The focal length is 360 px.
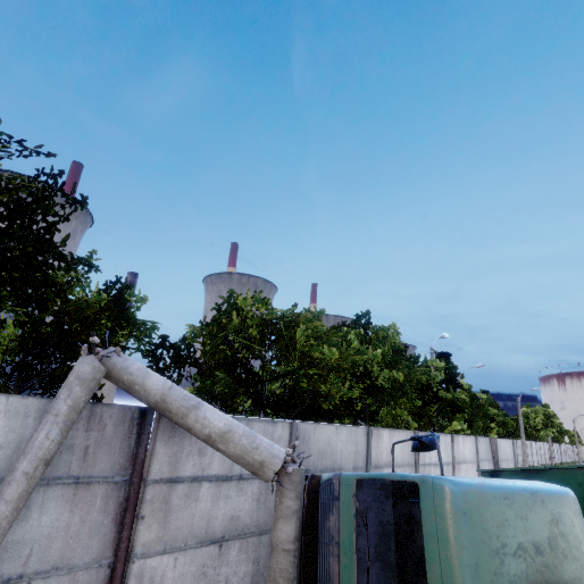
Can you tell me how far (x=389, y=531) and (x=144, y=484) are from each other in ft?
10.5

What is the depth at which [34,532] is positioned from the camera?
13.1 feet

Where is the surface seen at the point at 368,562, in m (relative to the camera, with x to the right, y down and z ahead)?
(0.83, 2.99, 3.99)

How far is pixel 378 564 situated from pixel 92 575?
3.46 m

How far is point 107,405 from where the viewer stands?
4.79 m

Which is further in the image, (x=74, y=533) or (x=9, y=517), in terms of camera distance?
(x=74, y=533)

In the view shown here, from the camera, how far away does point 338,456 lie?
8.01 meters

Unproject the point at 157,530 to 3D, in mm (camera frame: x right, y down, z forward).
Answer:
(-1847, 3270, 4858)

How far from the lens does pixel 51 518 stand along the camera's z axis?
4120 millimetres

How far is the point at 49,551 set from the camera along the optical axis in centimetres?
405

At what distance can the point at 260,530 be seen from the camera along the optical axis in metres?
6.15

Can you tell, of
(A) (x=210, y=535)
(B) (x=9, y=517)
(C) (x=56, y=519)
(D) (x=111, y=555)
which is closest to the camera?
(B) (x=9, y=517)

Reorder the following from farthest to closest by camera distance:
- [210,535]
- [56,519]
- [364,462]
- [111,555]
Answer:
[364,462]
[210,535]
[111,555]
[56,519]

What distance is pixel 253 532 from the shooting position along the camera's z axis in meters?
6.04

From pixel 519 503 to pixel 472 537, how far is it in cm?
69

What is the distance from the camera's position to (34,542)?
3969 millimetres

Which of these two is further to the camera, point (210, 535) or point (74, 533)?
point (210, 535)

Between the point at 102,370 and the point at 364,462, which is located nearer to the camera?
the point at 102,370

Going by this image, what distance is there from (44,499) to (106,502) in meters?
0.74

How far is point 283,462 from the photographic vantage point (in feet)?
16.9

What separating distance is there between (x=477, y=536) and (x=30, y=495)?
4.60 metres

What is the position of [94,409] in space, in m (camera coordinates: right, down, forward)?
(-2.60, 1.56, 4.66)

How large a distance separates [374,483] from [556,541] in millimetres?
1809
